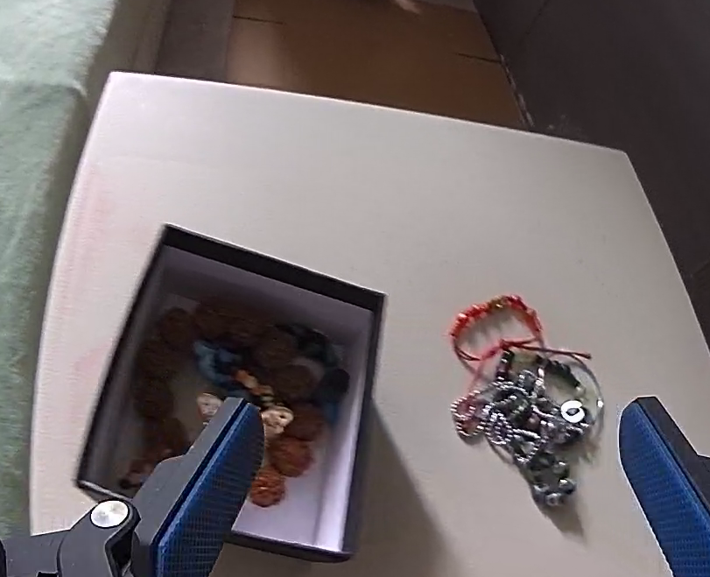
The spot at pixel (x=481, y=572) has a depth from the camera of 237mm.
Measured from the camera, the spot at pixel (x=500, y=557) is 242mm away.
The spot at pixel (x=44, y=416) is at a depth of 217mm.
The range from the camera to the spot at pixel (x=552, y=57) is 1052mm.
